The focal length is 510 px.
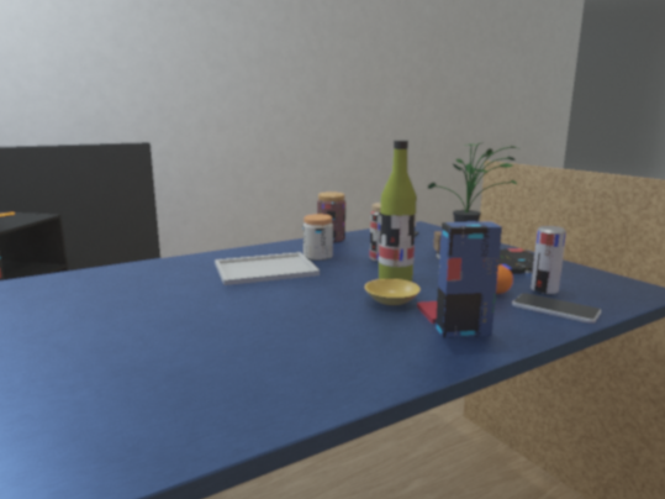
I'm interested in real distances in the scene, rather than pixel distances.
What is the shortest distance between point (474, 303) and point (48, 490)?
2.058 ft

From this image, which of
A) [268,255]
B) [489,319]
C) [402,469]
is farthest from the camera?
[402,469]

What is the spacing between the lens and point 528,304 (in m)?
0.967

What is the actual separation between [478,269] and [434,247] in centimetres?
56.6

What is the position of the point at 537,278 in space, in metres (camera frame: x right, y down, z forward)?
(0.417, 0.059, 1.041)

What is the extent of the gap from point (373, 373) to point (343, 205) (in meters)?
0.754

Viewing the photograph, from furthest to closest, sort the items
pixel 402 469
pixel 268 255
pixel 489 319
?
pixel 402 469 > pixel 268 255 > pixel 489 319

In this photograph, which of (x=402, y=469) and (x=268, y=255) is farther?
(x=402, y=469)

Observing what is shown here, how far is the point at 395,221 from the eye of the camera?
1.064 m

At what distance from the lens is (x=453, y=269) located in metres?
0.811

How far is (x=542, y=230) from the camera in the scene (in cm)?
101.8

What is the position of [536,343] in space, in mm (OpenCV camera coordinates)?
(328, 152, 822)

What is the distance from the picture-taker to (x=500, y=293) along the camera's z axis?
1.033 metres

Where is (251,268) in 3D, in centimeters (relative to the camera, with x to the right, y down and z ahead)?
(-19.1, 4.5, 119.2)

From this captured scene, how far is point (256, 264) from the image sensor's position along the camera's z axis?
1.220 meters

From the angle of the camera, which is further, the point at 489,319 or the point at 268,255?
the point at 268,255

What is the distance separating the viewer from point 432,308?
944 mm

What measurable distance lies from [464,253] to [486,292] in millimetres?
78

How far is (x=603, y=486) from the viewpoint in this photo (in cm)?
160.7

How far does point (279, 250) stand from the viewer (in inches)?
53.58

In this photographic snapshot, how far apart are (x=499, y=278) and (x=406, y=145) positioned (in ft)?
1.073

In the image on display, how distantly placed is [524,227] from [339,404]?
1282mm
